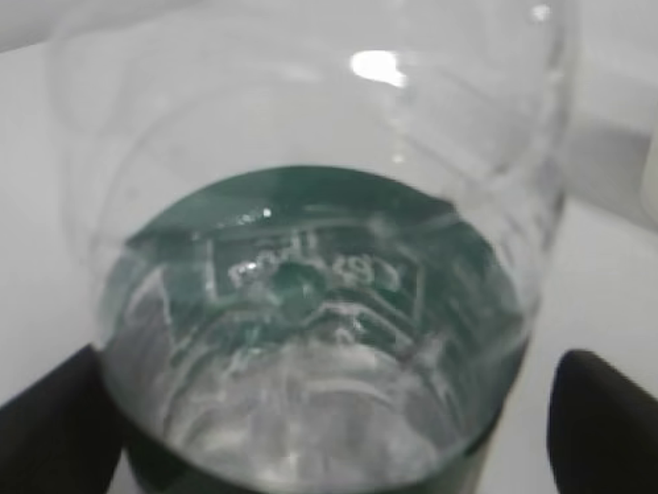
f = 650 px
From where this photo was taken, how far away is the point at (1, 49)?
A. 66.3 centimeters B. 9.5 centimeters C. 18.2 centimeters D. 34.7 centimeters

D

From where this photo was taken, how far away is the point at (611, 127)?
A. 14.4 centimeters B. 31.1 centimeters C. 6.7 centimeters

B

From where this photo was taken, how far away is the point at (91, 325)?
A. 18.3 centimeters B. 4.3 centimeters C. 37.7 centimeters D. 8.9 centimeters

A

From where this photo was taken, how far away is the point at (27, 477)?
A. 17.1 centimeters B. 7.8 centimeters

B

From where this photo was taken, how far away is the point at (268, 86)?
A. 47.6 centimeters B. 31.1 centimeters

B

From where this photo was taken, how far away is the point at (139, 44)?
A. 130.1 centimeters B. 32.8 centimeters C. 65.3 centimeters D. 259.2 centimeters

B

